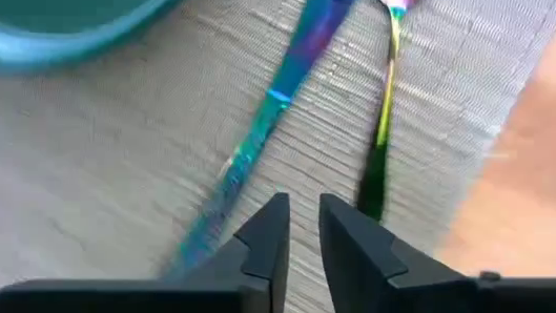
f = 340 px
Operator: Is the separation between the spot at <158, 36> and the camera under 68 mm?
A: No
B: Yes
Robot: A: No
Operator: What distance is the spot at <16, 157> from the camera at?
A: 596 mm
B: 160 mm
C: 1151 mm
D: 308 mm
Robot: B: 160 mm
Operator: Compute the depth of the spot at <400, 25> in camera coordinates.
A: 144 mm
B: 69 mm
Robot: A: 144 mm
Operator: Distance from the spot at <32, 268> to the spot at <400, 16>?
A: 202 mm
B: 1479 mm
C: 761 mm
D: 392 mm
Robot: A: 202 mm
